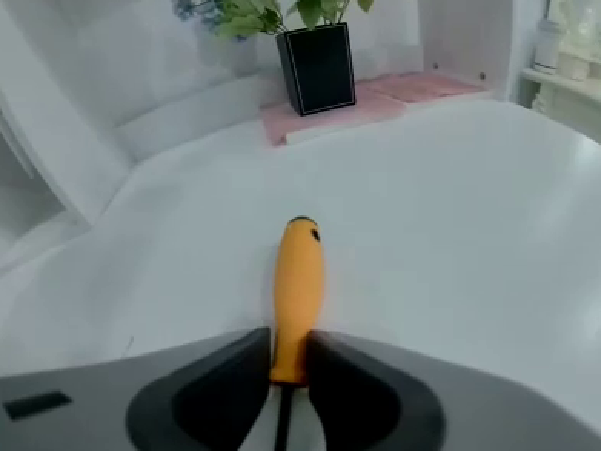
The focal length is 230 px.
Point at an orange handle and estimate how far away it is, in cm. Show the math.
Pixel: (300, 253)
Endpoints: (290, 383), (305, 217)
Size in pixels = √((305 - 290)² + (383 - 217)²) = 167 px
Actual size ≈ 9.3 cm
Depth = focal length · actual size / size in pixels = 230 · 9.3 / 167 = 12.8 cm
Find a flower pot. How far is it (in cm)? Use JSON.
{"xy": [317, 66], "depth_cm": 28.3}
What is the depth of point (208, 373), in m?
0.067
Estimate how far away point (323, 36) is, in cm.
25.5
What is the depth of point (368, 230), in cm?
16.1
